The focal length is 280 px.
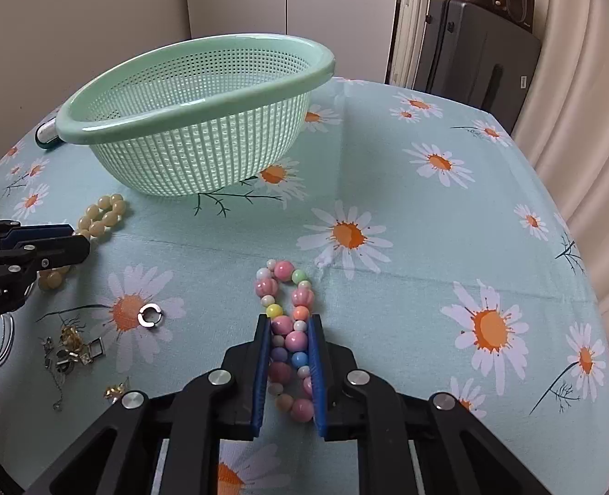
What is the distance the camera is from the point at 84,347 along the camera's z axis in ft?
0.36

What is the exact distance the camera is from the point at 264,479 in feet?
0.28

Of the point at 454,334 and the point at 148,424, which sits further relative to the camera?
the point at 454,334

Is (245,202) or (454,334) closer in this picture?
(454,334)

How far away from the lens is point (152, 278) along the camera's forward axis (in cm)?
14.1

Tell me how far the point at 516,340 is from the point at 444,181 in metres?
0.14

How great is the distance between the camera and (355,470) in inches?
3.50

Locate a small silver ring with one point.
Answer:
[150, 313]

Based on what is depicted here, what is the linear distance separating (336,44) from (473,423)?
1.45 meters

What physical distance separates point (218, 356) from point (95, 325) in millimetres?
76

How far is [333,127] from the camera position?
24.6 cm

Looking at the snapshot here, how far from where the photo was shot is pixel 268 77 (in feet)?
0.76

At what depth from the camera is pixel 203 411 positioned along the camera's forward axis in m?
0.06

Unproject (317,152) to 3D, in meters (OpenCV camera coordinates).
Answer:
(0.011, -0.076, 0.217)

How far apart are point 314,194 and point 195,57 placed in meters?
0.20

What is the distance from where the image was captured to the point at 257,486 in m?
0.08

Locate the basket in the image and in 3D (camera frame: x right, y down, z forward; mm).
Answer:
[198, 106], at (-44, -61, 104)

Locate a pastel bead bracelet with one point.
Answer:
(283, 270)

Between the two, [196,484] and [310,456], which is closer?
[196,484]

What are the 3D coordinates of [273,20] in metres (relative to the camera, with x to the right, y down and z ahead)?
(-0.121, -1.074, 1.004)
